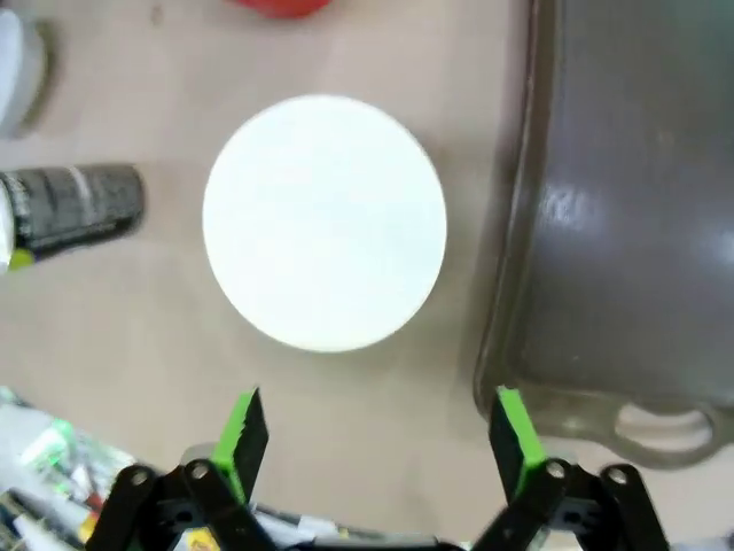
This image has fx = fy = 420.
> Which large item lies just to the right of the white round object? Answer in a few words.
A brown tray with a handle
> What's the 3D distance the spot at column 416, row 301 to the white bowl at column 325, row 223?
About 0.052m.
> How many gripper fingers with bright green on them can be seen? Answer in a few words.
Two fingers
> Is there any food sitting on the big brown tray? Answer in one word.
No
> How much depth separates the spot at column 591, row 255 from the spot at column 46, row 339?
About 0.094m.
> What's the distance to the white bowl at column 325, row 223 from the camera position?
About 0.178m.
